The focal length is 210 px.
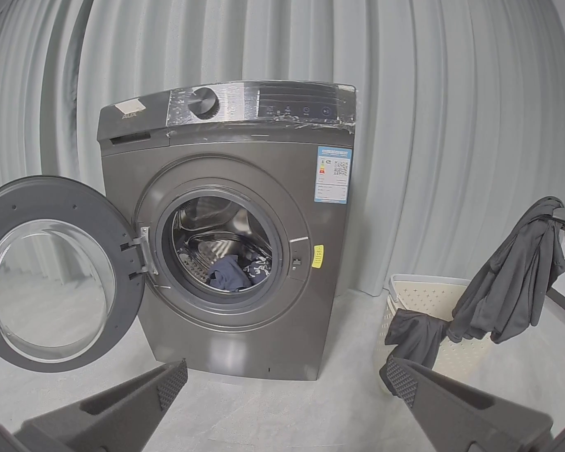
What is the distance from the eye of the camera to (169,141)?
0.42m

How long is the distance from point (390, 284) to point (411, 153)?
29.01 inches

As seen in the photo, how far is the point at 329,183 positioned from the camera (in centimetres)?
43.1

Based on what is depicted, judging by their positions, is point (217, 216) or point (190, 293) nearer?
point (190, 293)

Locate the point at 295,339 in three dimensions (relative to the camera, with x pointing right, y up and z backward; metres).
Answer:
(0.037, -0.320, -0.551)

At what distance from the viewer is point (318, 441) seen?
0.41 metres

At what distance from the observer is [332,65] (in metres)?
0.87

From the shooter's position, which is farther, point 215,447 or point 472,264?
point 472,264

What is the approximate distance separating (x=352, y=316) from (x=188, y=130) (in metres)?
1.02

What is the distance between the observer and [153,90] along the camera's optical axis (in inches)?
33.86

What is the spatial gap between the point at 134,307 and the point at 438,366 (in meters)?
0.89

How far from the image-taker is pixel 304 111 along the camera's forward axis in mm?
389

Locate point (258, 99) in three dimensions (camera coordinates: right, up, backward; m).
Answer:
(-0.046, 0.248, -0.391)

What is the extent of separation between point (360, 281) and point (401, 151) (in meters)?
0.73

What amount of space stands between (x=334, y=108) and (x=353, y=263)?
90.4 cm

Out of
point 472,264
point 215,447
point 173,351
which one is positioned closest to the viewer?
point 215,447

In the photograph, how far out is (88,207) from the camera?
361mm

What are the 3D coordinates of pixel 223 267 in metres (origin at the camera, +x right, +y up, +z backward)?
(-0.181, -0.126, -0.631)

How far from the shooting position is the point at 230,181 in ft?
1.48

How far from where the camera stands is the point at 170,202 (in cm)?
46.5

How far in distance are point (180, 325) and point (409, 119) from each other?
123.6 centimetres

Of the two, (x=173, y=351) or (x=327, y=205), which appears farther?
(x=173, y=351)

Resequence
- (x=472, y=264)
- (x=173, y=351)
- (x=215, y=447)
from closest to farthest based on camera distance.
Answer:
1. (x=215, y=447)
2. (x=173, y=351)
3. (x=472, y=264)
